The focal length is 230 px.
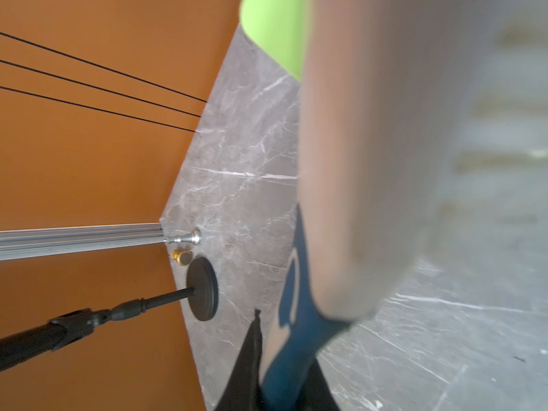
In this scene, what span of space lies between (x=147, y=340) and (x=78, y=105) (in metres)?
0.47

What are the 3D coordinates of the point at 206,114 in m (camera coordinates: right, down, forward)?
(-0.135, -0.172, 0.464)

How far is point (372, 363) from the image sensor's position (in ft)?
0.73

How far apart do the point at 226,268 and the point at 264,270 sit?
10.5 centimetres

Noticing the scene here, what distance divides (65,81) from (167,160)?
0.22 metres

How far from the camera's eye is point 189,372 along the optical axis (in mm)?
547

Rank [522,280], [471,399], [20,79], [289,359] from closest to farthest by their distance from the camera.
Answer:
[289,359] → [522,280] → [471,399] → [20,79]

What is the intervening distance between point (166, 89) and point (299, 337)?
484 millimetres

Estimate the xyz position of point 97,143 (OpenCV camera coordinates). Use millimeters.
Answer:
(-338, -112, 446)

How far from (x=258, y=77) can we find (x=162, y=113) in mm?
228

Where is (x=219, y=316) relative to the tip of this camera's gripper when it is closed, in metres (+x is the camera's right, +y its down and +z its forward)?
(-0.103, 0.143, 0.335)

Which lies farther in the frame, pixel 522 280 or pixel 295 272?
pixel 522 280

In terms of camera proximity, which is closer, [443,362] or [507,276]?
[507,276]

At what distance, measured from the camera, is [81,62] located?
349 mm

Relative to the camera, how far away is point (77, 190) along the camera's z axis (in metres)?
0.50

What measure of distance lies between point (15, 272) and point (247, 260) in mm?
515

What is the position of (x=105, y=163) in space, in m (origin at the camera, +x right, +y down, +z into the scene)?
(-0.350, -0.081, 0.485)

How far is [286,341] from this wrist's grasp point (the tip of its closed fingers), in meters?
0.04

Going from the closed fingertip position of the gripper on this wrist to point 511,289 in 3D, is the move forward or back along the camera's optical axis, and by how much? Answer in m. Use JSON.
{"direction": "forward", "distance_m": 0.057}

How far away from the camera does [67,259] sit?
556 mm

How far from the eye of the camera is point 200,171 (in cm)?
48.7

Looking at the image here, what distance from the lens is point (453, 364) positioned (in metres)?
0.18

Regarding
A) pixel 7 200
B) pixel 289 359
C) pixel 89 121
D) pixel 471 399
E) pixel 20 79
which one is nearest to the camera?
pixel 289 359

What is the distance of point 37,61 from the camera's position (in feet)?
1.07

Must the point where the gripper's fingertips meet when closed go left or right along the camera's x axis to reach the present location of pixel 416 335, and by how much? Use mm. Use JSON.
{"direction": "right", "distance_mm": 120}

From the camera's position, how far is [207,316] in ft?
1.44

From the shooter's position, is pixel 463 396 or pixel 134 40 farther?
pixel 134 40
